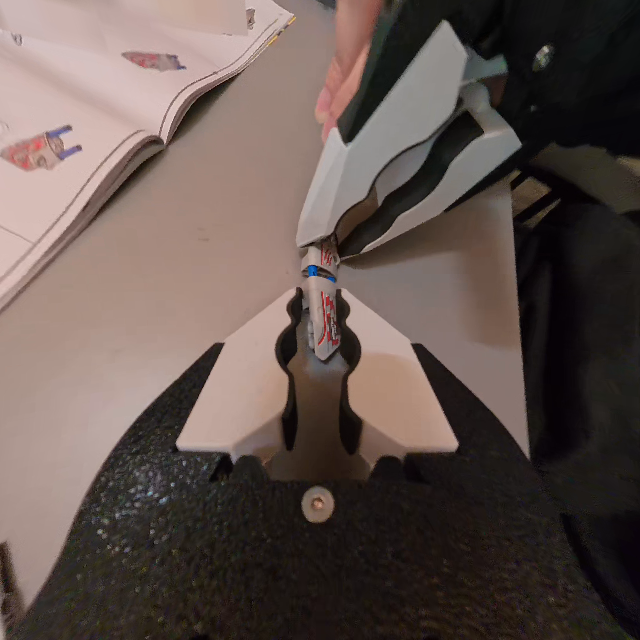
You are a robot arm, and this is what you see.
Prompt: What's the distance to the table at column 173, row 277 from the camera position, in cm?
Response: 14.7

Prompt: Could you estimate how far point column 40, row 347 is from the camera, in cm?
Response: 12.3

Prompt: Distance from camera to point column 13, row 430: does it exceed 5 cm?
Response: Yes

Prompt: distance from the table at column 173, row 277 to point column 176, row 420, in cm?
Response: 10.2

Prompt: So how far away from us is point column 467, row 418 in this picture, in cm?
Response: 7.1

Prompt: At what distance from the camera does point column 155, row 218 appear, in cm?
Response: 15.5

